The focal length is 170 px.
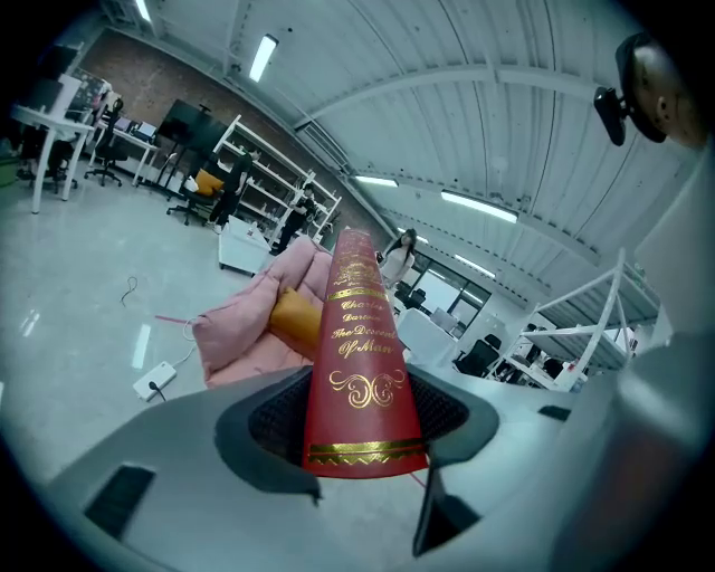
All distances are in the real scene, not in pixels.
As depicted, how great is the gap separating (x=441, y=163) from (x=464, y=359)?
3406 mm

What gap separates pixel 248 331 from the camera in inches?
18.45

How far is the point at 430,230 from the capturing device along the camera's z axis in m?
4.533

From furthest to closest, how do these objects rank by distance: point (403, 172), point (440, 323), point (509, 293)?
point (509, 293) → point (403, 172) → point (440, 323)

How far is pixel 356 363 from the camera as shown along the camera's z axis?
3.13 inches

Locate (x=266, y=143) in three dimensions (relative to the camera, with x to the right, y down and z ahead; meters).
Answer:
(-1.824, -2.826, 2.501)

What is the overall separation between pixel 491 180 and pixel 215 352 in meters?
3.060

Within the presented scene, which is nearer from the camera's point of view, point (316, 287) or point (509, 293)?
point (316, 287)

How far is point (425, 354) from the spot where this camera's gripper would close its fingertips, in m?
2.413

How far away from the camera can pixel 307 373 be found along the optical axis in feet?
0.286

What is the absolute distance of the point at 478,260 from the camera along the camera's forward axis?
148.60 inches

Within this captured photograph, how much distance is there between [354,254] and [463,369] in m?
3.305

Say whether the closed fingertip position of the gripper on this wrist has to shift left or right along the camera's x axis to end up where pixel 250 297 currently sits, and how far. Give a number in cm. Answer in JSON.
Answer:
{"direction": "left", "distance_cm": 38.5}

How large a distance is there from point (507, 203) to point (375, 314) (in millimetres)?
3054

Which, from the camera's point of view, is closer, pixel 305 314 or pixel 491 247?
pixel 305 314

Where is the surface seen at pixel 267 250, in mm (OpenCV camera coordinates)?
(-1075, -415, 1832)

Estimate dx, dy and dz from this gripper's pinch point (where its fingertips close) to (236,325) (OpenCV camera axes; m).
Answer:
(-0.355, 0.060, 0.301)

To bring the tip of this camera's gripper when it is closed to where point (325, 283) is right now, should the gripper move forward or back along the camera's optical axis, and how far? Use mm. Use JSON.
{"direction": "forward", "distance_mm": 746}

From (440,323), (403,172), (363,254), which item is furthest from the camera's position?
(403,172)

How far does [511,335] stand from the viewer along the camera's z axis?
145.92 inches

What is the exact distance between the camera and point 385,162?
9.774 feet

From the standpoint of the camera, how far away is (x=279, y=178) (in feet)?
10.216

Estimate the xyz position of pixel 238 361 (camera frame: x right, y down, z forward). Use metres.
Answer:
(-0.368, 0.232, 0.428)

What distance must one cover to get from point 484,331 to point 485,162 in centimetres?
442.0

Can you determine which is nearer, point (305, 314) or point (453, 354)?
point (305, 314)

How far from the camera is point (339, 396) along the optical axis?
0.231ft

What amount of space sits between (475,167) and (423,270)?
4.014 m
